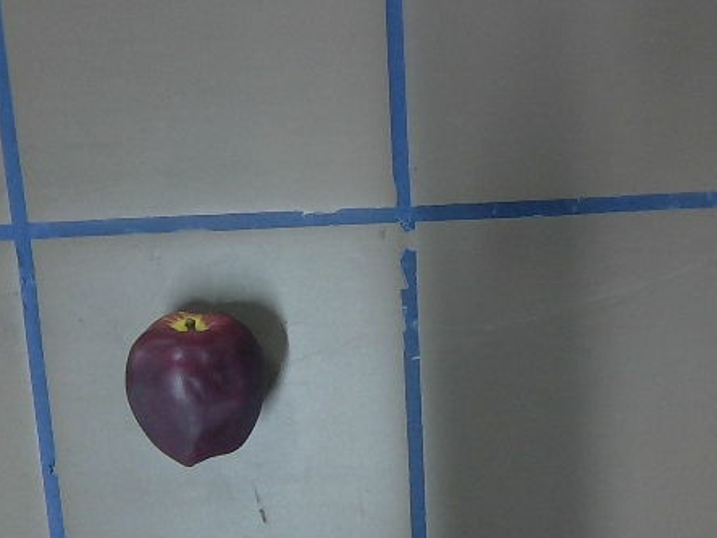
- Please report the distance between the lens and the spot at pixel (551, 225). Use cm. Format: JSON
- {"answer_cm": 45.9}
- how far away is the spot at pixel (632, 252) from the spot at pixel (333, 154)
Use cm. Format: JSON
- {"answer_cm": 19.3}
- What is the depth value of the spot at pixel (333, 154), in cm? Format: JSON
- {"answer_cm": 46.1}
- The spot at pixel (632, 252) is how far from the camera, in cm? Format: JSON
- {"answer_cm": 45.8}
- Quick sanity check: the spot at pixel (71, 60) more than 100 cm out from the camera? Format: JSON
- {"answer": false}
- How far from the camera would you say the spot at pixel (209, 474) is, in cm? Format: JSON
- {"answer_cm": 49.0}
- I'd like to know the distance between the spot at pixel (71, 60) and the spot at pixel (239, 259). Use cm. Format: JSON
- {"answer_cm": 15.3}
